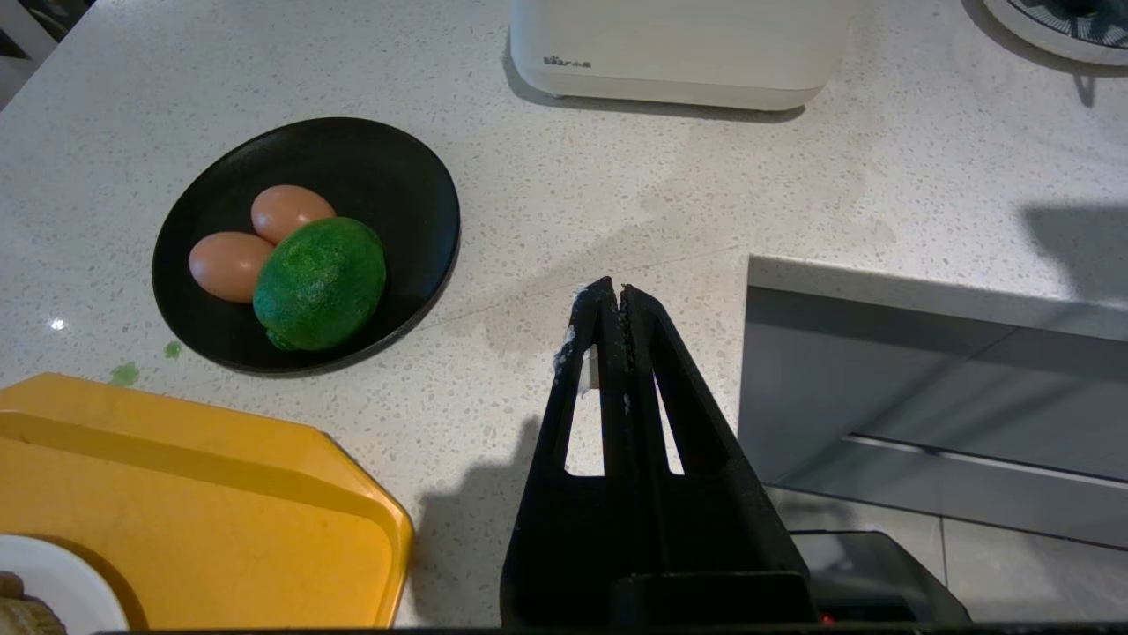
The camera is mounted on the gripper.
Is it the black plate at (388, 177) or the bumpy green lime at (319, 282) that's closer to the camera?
the bumpy green lime
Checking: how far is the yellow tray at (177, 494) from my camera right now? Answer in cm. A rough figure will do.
roughly 33 centimetres
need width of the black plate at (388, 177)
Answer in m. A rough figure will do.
roughly 0.21 metres
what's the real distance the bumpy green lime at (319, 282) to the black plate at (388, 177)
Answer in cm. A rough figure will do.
roughly 13 centimetres
